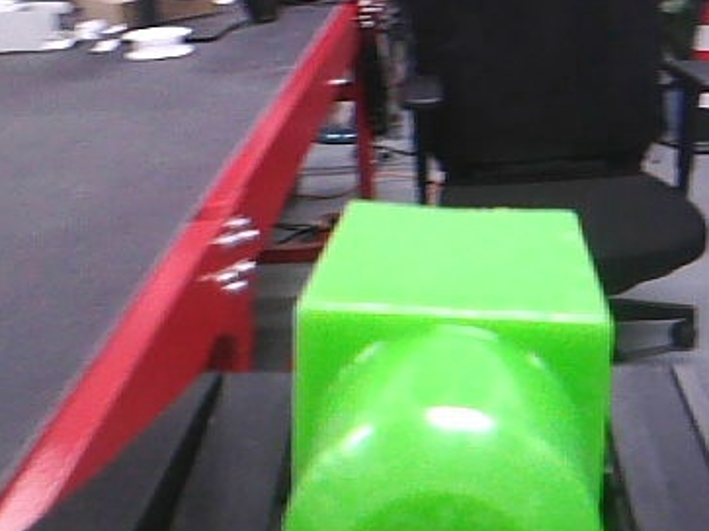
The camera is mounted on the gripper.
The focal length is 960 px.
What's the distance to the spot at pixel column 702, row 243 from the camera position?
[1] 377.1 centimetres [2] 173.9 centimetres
2
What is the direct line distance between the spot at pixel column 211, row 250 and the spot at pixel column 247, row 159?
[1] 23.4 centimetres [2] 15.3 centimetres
1
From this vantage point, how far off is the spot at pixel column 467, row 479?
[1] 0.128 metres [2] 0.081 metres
2
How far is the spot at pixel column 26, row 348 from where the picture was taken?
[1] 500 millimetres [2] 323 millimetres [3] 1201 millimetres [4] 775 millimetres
4
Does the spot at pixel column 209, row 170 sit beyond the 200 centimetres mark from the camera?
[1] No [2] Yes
1
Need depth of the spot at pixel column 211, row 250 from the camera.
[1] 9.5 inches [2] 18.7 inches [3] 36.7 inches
3
